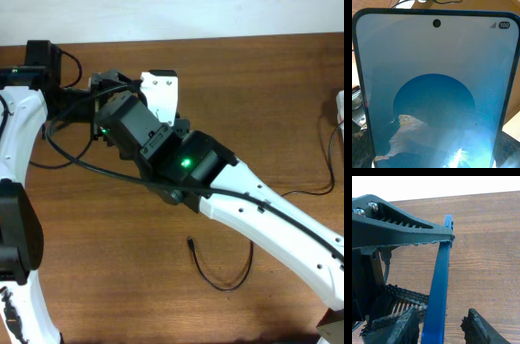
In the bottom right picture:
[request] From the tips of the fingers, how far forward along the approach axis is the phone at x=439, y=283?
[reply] 0.3 in
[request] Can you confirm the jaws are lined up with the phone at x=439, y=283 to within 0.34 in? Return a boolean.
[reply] false
